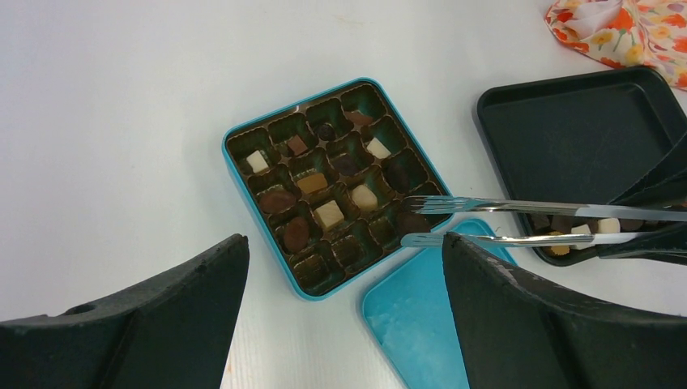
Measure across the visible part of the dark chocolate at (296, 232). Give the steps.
Actual size ≈ 3.6 cm
Endpoints: (296, 216), (296, 252)
Size in the image = 252 − 216 = 36 px
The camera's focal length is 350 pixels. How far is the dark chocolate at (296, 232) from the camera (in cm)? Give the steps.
Distance = focal length × actual size / size in the image = 350 × 3.6 / 36 = 35.0 cm
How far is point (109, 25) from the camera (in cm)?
40.2
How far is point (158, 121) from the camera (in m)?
0.379
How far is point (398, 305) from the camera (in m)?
0.370
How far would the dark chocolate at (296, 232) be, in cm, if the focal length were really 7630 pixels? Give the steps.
Distance = focal length × actual size / size in the image = 7630 × 3.6 / 36 = 763.0 cm
